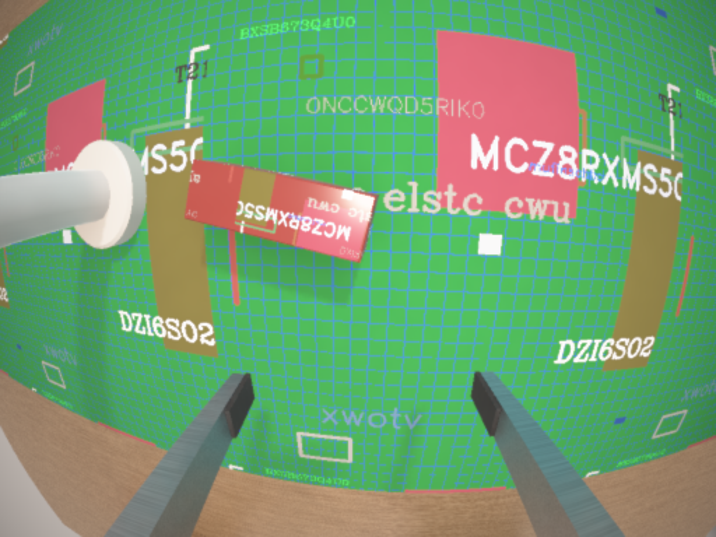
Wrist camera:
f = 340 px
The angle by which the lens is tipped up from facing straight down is 15 degrees.
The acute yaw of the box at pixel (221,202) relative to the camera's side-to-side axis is 13 degrees.
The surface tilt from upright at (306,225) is 90 degrees.
